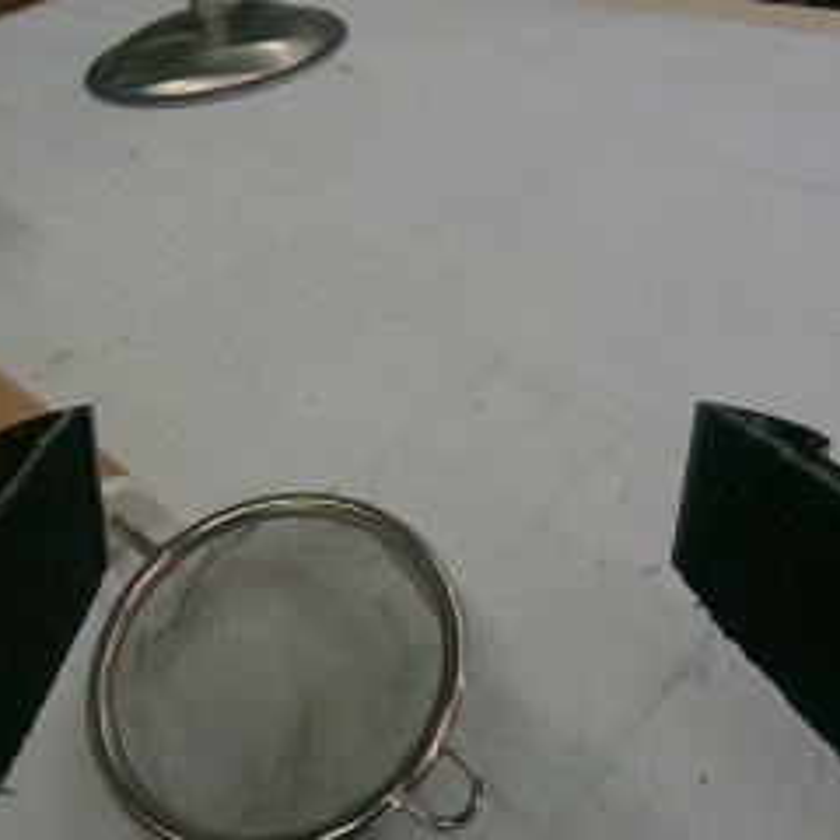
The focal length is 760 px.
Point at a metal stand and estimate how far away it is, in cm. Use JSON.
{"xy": [215, 50], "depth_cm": 40.9}
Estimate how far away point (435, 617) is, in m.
0.150
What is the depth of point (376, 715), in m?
0.138
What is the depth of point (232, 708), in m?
0.143
